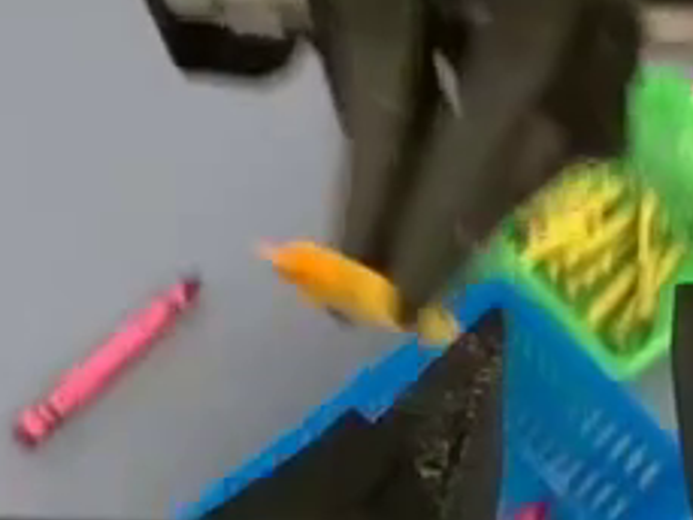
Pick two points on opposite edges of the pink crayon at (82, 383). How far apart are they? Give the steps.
Actual size ≈ 8.8 cm
Edge pixels: (18, 441), (199, 280)
Size in the image = √((199 − 18)² + (441 − 280)²) = 242 px
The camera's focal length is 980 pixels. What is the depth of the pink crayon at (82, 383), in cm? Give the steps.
Distance = focal length × actual size ÷ size in the image = 980 × 8.8 ÷ 242 = 35.6 cm
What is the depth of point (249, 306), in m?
0.399
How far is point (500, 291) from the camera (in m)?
0.374
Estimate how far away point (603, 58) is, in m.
0.207
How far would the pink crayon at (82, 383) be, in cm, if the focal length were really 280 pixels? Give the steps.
Distance = focal length × actual size ÷ size in the image = 280 × 8.8 ÷ 242 = 10.2 cm
